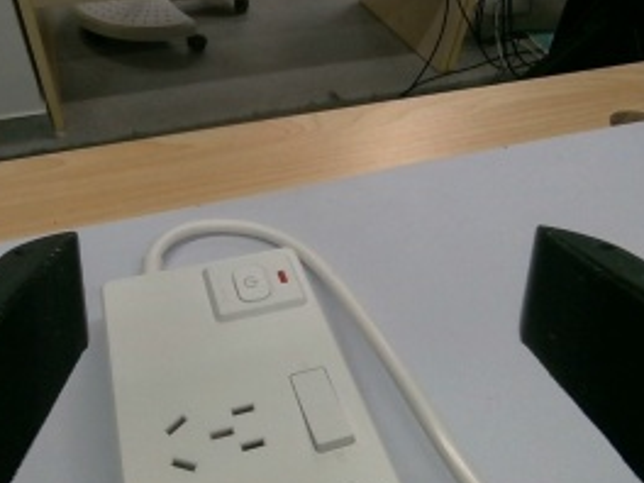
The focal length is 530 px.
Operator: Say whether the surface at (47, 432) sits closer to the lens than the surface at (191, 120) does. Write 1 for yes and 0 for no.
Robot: 1
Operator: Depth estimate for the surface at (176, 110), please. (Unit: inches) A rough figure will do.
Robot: 55 in
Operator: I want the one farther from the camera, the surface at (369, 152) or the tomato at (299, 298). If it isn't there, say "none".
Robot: none
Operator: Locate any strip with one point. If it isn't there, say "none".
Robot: (257, 408)
